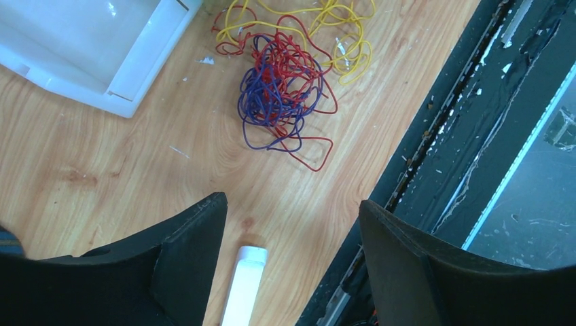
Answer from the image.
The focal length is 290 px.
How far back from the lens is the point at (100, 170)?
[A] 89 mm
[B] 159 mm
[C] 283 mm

[C] 283 mm

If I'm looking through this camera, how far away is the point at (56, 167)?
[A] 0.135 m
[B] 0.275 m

[B] 0.275 m

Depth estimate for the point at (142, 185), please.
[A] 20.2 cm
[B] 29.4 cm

[B] 29.4 cm

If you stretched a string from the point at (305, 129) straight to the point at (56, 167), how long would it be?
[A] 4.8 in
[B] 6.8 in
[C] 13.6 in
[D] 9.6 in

[D] 9.6 in

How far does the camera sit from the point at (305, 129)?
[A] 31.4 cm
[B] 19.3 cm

[A] 31.4 cm

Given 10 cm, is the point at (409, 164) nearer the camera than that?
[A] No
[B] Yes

[A] No

